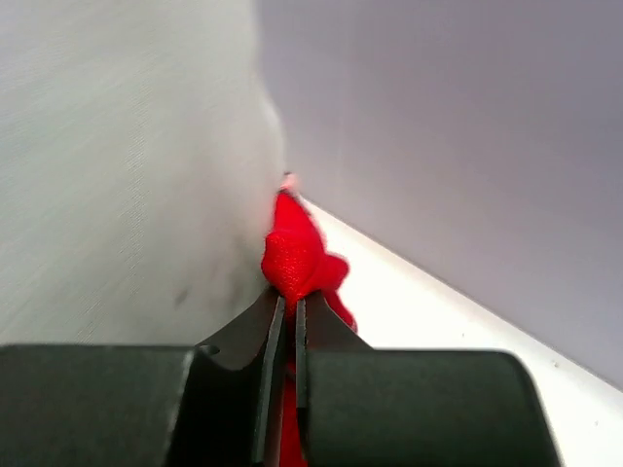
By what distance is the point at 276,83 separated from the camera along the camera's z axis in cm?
65.3

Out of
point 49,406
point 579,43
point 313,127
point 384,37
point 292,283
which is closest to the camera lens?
point 49,406

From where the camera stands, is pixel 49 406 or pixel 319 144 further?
pixel 319 144

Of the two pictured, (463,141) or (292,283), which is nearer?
(292,283)

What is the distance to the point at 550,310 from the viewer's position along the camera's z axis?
0.54m

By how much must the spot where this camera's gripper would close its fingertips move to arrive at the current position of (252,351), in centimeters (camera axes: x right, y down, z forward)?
(-0.5, 0.5, -7.6)

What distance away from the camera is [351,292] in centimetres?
63.8

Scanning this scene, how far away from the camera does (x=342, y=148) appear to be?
0.64 metres

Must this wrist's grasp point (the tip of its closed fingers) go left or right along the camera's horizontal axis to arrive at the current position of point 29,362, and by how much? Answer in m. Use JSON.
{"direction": "left", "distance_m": 0.019}

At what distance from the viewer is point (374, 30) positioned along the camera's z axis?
0.47m

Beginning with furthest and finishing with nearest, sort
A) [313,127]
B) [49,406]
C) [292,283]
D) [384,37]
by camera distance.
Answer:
[313,127] > [384,37] > [292,283] > [49,406]

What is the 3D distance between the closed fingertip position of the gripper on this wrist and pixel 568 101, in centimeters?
37.5

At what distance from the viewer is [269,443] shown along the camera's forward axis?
2.83 inches

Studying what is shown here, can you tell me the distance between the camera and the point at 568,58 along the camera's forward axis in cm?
35.2

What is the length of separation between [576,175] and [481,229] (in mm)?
150

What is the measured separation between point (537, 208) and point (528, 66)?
0.558 ft

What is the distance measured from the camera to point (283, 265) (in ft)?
0.40

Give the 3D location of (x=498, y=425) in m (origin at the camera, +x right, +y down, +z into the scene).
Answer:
(0.015, 0.015, 0.030)

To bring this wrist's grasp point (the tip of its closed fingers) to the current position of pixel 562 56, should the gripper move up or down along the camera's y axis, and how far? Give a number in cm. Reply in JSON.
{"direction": "up", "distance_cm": 18.8}

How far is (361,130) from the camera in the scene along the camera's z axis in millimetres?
584

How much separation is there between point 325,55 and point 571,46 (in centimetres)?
30.9

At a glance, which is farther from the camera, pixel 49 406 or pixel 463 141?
pixel 463 141

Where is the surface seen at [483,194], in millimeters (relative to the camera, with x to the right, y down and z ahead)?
(228, -60, 503)

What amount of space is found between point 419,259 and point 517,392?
658 mm

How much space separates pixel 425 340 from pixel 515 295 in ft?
0.49

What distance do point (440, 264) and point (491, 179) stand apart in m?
0.20

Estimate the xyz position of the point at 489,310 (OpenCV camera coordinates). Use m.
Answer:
(0.288, 0.116, 0.616)
